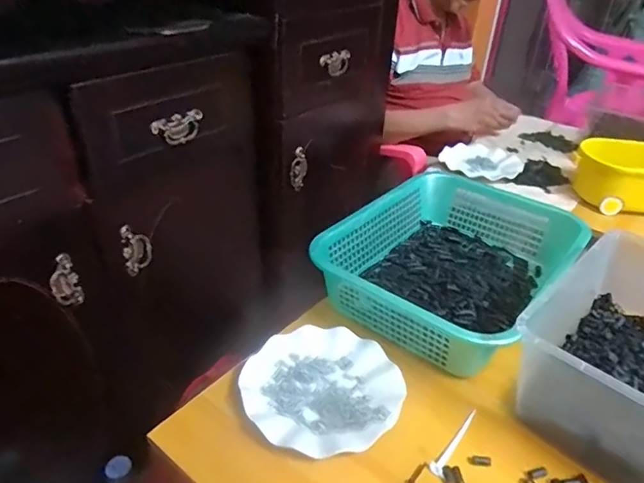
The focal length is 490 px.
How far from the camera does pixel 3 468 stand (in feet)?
2.625

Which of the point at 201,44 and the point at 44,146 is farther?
the point at 201,44

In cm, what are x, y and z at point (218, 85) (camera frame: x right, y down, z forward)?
(-15.9, -24.0, 74.8)

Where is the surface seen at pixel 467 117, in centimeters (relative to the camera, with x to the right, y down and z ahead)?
(35.6, -30.2, 119.0)

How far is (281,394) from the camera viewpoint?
1.878ft

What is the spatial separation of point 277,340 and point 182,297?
354 millimetres

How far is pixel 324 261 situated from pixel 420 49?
86.7 centimetres

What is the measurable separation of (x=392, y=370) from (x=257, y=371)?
6.49 inches

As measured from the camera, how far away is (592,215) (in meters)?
0.996

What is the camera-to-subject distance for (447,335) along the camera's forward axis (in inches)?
22.51

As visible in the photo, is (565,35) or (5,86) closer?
(5,86)

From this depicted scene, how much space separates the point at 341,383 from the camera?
1.947 ft

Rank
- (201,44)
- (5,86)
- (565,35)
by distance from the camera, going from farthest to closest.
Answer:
1. (565,35)
2. (201,44)
3. (5,86)

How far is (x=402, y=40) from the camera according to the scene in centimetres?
128.2

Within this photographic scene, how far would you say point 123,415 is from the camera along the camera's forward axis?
0.915m

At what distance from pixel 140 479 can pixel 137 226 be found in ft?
1.711

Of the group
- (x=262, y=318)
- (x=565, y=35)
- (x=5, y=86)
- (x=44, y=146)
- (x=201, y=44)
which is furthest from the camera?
(x=565, y=35)

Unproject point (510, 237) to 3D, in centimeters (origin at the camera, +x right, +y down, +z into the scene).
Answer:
(33.4, -0.7, 86.5)

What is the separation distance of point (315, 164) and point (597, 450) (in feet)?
2.217

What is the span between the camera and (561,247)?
764 mm

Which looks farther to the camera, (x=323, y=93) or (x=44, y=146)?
(x=323, y=93)

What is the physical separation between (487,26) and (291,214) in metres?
1.348

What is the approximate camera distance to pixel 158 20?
67.3cm
